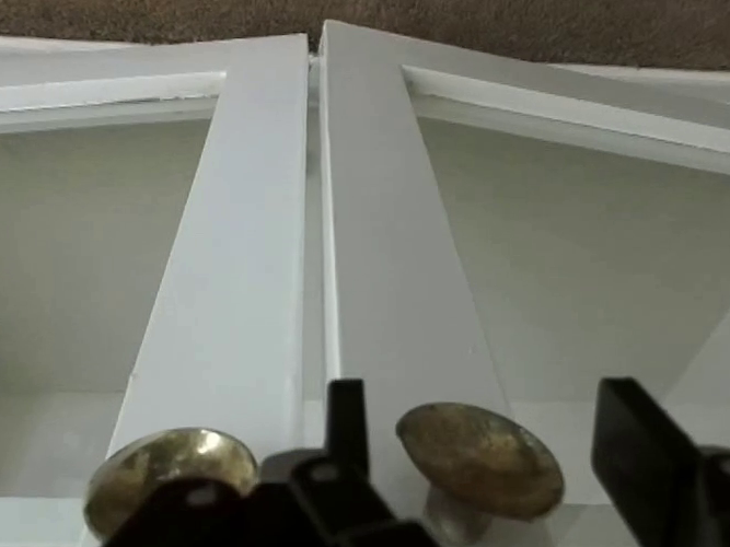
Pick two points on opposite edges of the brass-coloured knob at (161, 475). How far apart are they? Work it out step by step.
Real size ≈ 3.9 cm
Edge pixels: (86, 500), (248, 448)
Size in pixels = √((248 - 86)² + (500 - 448)²) = 170 px
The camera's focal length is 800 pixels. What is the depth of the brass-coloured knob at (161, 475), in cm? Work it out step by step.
Distance = focal length · real size / size in pixels = 800 · 3.9 / 170 = 18.4 cm
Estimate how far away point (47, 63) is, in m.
0.580
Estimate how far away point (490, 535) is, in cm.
18.7
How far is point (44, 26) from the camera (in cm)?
67.4
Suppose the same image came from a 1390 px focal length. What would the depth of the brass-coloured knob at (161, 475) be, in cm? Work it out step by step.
Distance = focal length · real size / size in pixels = 1390 · 3.9 / 170 = 31.9 cm
